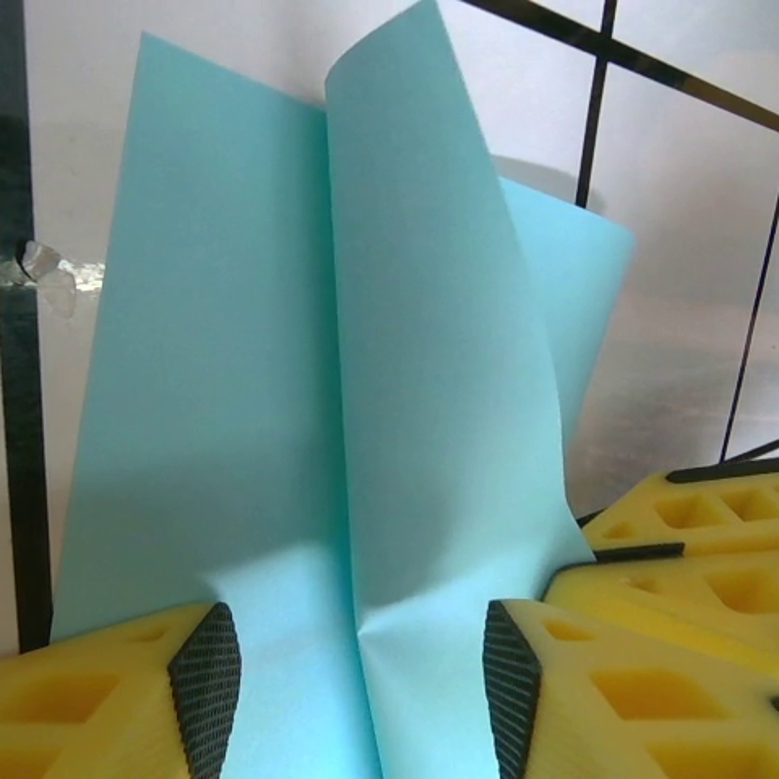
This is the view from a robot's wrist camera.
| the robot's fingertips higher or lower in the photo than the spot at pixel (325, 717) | higher |
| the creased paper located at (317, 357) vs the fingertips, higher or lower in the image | higher |
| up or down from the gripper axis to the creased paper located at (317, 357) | up |
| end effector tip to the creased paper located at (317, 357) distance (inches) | 1.6 |
